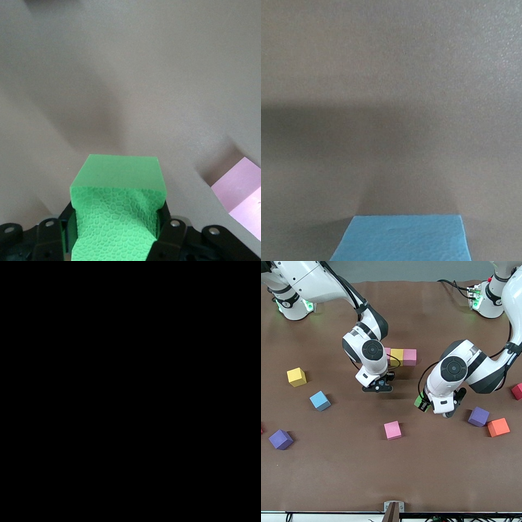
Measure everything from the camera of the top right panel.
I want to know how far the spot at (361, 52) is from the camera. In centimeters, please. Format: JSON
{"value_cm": 16.2}
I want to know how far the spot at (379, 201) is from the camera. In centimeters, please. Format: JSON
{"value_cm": 17.3}
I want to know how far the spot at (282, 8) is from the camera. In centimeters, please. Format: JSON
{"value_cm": 16.3}
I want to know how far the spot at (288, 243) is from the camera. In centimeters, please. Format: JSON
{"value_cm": 18.2}
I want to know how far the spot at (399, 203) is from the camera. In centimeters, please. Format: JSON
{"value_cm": 17.2}
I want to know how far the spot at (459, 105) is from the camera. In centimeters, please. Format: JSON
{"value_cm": 16.1}
